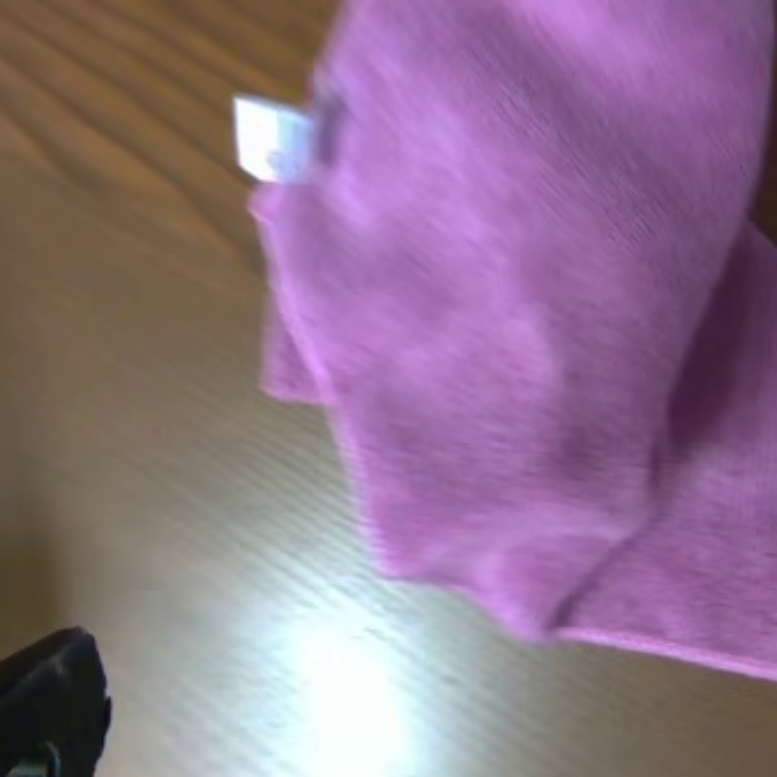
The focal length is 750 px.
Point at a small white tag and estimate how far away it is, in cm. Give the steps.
Pixel: (273, 127)
Endpoints: (274, 102), (274, 180)
Size in pixels = 180 − 102 = 78 px
Actual size ≈ 2.6 cm
Depth = focal length × actual size ÷ size in pixels = 750 × 2.6 ÷ 78 = 25.0 cm
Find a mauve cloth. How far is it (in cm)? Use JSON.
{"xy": [653, 459], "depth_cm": 20.0}
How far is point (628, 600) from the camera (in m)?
0.207
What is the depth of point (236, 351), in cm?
24.5
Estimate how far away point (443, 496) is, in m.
0.210
